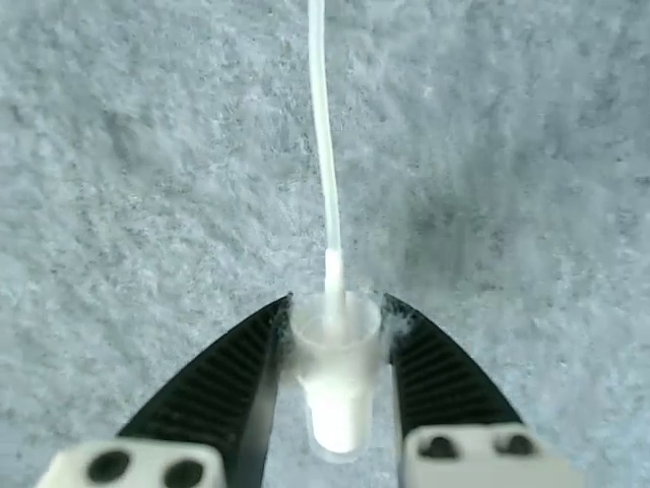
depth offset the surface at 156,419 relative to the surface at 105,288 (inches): -2.7
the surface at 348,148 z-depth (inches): 5.4
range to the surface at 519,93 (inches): 5.3
